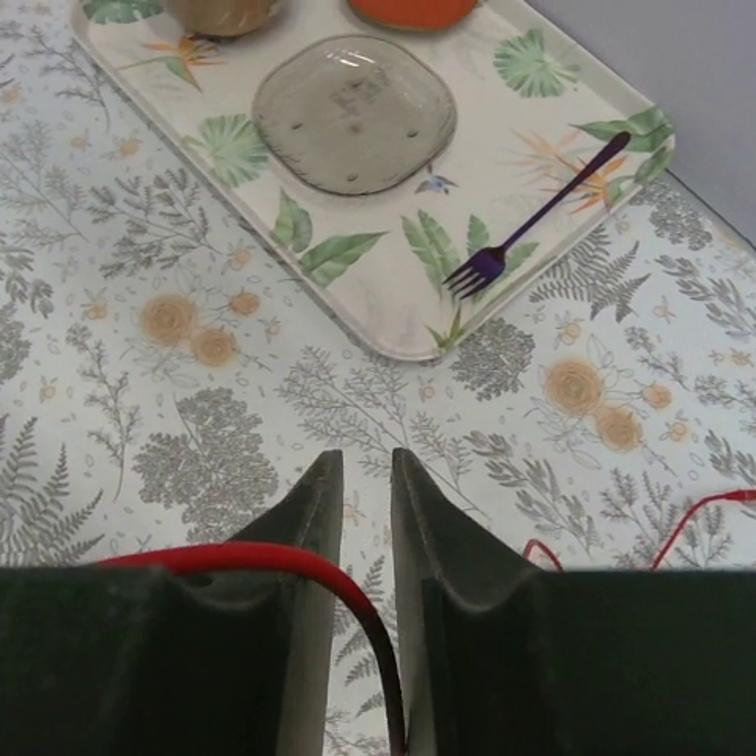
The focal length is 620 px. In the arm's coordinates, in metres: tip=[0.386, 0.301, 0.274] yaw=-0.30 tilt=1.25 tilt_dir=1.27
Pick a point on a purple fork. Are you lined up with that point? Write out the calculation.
Purple fork: pixel (485, 266)
Going straight down, the gripper lands at: (368, 566)
Error right in the picture ≈ 0.085 m
Error up in the picture ≈ 0.207 m
Picture right, in the arm's axes = (cos(yaw), sin(yaw)) = (cos(-0.30), sin(-0.30)) = (0.955, -0.296)
Picture up, in the arm's axes = (-sin(yaw), cos(yaw)) = (0.296, 0.955)
Move = error right × picture right + error up × picture up = 0.085 × (0.955, -0.296) + 0.207 × (0.296, 0.955) = (0.142, 0.173) m
Goal = tip + move = (0.386, 0.301) + (0.142, 0.173) = (0.528, 0.474) m
Distance to move = √(0.142² + 0.173²) = 0.224 m
Lined up (within 0.02 m)? 0.224 ≥ 0.02, so no
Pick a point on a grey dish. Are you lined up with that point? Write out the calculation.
Grey dish: pixel (352, 114)
Going straight down, the gripper lands at: (368, 566)
Error right in the picture ≈ -0.014 m
Error up in the picture ≈ 0.342 m
Picture right, in the arm's axes = (cos(yaw), sin(yaw)) = (cos(-0.30), sin(-0.30)) = (0.955, -0.296)
Picture up, in the arm's axes = (-sin(yaw), cos(yaw)) = (0.296, 0.955)
Move = error right × picture right + error up × picture up = -0.014 × (0.955, -0.296) + 0.342 × (0.296, 0.955) = (0.088, 0.331) m
Goal = tip + move = (0.386, 0.301) + (0.088, 0.331) = (0.474, 0.632) m
Distance to move = √(0.088² + 0.331²) = 0.342 m
Lined up (within 0.02 m)? 0.342 ≥ 0.02, so no
